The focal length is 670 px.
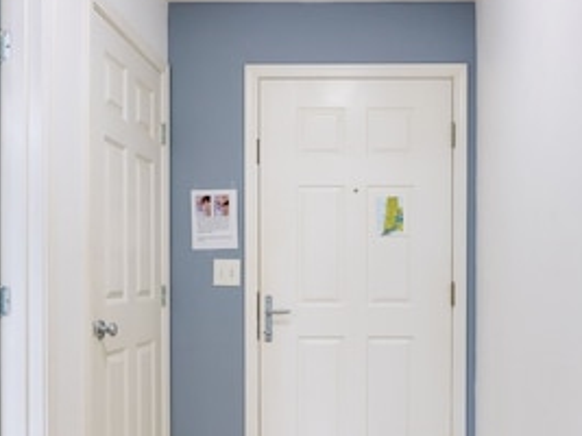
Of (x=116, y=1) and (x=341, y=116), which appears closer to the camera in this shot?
(x=116, y=1)

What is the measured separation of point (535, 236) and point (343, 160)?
142 centimetres

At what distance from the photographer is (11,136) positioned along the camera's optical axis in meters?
2.05

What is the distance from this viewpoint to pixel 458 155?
3.13 m

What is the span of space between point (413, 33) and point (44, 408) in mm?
2304

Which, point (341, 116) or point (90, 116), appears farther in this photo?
point (341, 116)

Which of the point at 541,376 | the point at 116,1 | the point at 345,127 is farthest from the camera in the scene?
the point at 345,127

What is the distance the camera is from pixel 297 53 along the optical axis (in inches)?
130

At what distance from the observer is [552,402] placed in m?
1.67

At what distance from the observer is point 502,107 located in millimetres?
2515

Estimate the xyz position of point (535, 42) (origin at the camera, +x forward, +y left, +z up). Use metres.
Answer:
(2.02, -0.74, 0.52)

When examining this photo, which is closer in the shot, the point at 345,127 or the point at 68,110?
the point at 68,110

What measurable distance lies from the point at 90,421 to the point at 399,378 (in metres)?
1.45

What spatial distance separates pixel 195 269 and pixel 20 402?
1342 mm

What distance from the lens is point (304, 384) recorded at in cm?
315

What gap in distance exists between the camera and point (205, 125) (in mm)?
3309

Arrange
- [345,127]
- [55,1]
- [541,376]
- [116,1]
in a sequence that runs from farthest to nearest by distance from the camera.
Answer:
1. [345,127]
2. [116,1]
3. [55,1]
4. [541,376]

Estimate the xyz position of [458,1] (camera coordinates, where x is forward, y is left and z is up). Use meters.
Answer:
(3.24, -0.81, 1.01)

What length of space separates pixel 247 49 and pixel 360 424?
6.09ft

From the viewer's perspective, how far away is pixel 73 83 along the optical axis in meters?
2.30

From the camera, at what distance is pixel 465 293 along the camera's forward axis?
120 inches

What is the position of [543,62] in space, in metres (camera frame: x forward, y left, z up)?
(1.90, -0.72, 0.44)

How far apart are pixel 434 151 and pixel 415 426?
1309 mm
